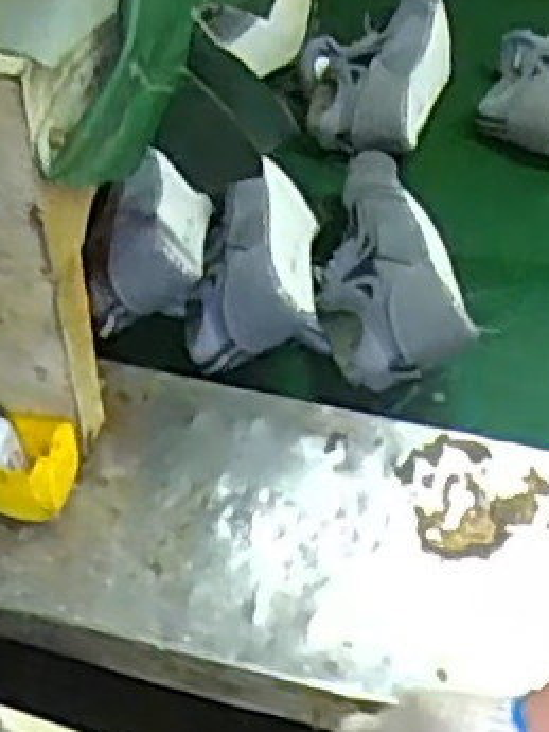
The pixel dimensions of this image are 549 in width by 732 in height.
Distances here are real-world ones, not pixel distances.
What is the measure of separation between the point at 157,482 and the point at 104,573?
0.082m

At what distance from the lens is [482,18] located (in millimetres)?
1310

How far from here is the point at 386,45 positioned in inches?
47.26

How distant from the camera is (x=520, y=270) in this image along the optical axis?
1.120m

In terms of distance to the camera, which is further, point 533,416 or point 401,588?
point 533,416

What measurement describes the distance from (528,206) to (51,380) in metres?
0.566

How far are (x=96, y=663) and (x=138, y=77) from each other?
39.7 centimetres

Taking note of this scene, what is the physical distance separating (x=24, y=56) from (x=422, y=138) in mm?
598

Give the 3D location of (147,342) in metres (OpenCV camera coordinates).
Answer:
(-0.106, -0.020, 0.982)

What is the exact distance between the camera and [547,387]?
1026 mm

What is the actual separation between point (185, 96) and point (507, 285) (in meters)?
0.387

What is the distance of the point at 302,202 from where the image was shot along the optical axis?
3.617ft

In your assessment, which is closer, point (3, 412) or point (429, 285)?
point (3, 412)

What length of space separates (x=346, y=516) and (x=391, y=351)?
139 mm

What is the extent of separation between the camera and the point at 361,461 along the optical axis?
897mm

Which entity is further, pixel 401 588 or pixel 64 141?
pixel 401 588

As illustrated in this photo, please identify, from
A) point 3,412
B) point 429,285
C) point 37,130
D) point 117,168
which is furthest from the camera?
point 429,285

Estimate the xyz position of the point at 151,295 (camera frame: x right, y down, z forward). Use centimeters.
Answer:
(-10.6, -6.0, 101.4)

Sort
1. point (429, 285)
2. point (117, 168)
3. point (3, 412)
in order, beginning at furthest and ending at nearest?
point (429, 285) → point (3, 412) → point (117, 168)

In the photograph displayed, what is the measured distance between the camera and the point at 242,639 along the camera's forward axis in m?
0.799

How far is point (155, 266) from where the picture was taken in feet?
3.318

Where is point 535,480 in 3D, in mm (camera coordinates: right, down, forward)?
(191, 83, 877)

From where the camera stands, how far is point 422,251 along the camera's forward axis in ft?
3.209
